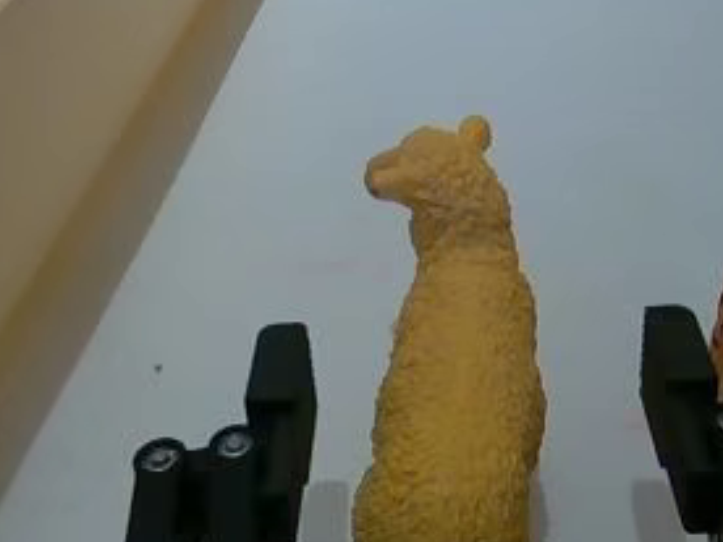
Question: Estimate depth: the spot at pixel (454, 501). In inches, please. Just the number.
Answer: 6.3

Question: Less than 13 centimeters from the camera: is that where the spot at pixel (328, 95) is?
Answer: no

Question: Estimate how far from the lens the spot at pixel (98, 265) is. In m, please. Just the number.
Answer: 0.252

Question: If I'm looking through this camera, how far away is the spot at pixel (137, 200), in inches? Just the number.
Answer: 10.5

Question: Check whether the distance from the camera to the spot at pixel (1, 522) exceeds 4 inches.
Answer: yes

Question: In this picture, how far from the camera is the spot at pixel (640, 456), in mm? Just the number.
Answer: 219

